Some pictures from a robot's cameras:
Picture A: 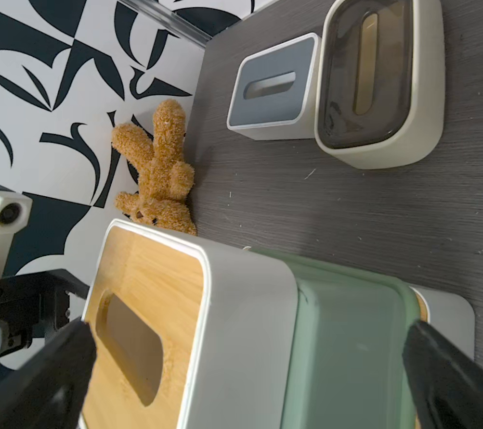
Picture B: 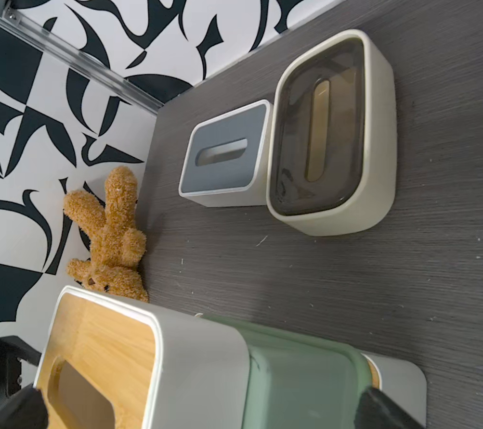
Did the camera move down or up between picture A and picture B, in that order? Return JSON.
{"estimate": "up"}
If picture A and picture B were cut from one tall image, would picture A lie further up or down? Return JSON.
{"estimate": "down"}
